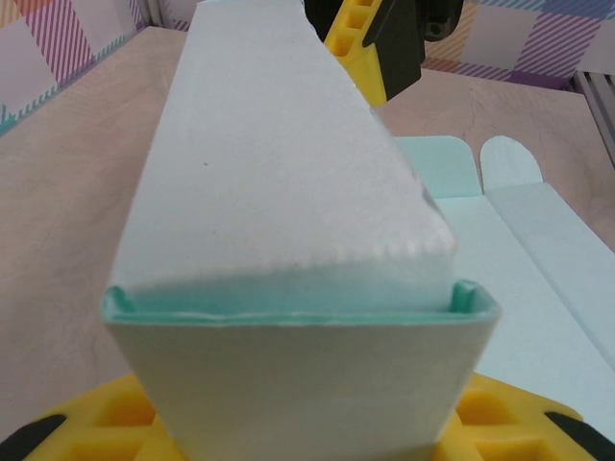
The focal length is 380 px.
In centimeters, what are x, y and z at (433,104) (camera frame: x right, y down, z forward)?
(18.2, -17.6, 51.8)

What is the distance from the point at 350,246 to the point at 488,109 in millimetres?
560

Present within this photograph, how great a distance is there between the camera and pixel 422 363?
44mm

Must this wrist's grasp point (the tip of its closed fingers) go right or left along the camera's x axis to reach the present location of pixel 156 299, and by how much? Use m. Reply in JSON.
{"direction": "left", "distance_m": 0.017}

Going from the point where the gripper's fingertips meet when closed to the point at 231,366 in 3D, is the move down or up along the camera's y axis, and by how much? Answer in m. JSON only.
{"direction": "up", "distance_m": 0.020}

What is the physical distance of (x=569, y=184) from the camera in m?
0.418

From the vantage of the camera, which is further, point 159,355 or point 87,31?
point 87,31

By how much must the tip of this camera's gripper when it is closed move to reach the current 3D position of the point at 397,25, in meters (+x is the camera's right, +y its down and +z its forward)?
(0.042, -0.128, 0.076)

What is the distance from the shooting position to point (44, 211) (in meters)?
0.368

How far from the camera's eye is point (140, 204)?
4.9 centimetres

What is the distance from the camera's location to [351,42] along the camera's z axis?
0.169 m

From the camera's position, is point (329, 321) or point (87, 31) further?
point (87, 31)

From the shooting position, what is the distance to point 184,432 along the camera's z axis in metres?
0.051

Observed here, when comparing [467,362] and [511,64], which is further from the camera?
[511,64]

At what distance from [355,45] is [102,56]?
60.2 cm

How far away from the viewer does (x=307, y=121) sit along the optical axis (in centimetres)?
6.4

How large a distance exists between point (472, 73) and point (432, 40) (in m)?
0.503

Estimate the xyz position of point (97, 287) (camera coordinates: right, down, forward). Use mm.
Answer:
(-172, 47, 316)

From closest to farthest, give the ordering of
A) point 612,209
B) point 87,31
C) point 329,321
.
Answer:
point 329,321, point 612,209, point 87,31

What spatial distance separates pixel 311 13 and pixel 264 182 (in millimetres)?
205

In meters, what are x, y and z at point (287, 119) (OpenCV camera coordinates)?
(-0.002, -0.019, 0.064)

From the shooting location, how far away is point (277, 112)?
66 mm

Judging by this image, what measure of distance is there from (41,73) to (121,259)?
2.028 ft

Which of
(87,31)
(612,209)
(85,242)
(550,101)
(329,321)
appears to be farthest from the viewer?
(87,31)

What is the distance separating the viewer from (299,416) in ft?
0.159

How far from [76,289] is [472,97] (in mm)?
540

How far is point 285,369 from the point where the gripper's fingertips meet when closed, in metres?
0.052
